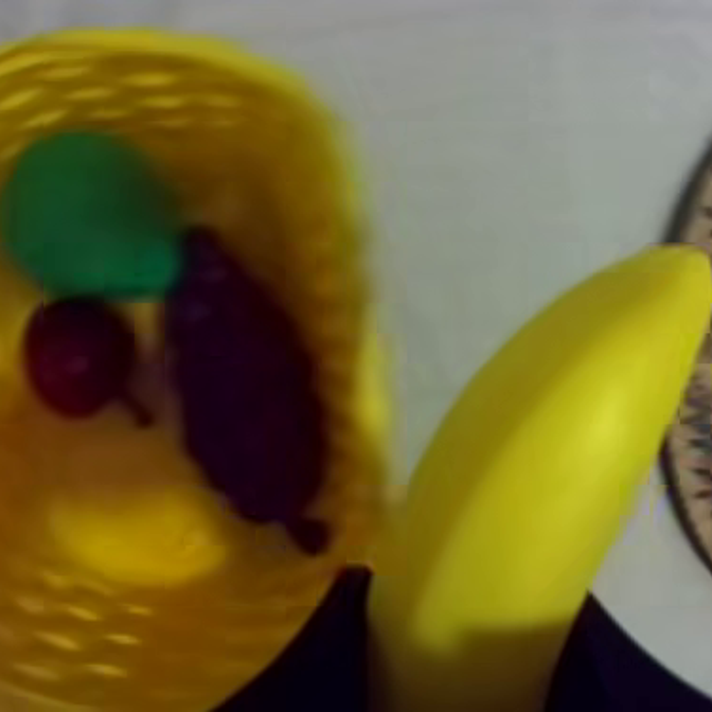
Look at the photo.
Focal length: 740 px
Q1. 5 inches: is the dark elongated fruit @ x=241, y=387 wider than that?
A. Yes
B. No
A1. B

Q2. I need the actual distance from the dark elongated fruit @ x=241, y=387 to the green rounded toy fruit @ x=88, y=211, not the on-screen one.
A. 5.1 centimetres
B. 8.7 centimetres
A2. B

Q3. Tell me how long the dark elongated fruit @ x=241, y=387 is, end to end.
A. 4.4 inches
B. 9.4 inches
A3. A

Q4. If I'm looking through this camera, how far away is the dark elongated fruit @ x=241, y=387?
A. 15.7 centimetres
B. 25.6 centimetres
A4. B

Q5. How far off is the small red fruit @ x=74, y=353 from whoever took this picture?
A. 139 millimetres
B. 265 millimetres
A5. B

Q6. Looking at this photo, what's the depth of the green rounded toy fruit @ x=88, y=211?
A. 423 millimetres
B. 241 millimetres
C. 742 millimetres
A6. B

